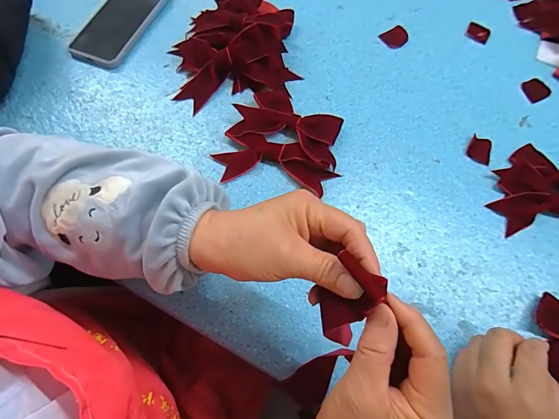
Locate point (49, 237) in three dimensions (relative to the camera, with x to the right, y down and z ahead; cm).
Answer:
(-17.5, 2.1, 26.5)

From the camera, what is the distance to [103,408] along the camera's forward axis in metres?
0.221

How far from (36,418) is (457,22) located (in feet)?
2.132

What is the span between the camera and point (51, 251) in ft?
0.882

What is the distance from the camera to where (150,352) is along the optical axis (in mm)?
419

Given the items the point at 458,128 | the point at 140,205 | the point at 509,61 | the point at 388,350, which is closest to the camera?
the point at 388,350

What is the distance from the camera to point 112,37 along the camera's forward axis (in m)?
0.485

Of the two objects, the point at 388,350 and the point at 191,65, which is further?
the point at 191,65

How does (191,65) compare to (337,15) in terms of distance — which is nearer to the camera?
(191,65)

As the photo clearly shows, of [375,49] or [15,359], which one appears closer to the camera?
[15,359]

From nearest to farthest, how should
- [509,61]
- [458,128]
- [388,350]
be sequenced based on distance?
[388,350], [458,128], [509,61]

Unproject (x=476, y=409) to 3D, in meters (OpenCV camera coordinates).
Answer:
(0.160, 0.162, 0.282)

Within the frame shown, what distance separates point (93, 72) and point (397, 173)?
422 mm

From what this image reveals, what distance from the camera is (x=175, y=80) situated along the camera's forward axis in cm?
46.9

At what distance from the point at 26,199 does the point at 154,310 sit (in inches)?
10.07

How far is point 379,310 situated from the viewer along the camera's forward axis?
0.212 m

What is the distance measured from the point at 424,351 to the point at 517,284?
232 millimetres

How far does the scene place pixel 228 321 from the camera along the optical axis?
34.5 centimetres

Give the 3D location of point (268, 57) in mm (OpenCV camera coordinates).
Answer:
(-15, -197, 449)

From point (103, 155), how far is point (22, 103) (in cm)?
27.0

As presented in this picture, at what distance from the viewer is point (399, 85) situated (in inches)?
18.46

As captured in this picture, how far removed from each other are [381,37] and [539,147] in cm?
25.6

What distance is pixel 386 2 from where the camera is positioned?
529 mm
